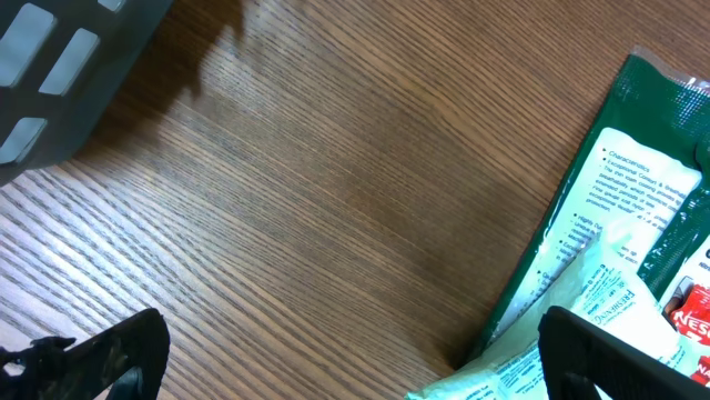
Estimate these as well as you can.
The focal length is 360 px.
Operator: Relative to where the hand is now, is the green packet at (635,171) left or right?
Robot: right
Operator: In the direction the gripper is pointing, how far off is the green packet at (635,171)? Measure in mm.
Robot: 93 mm
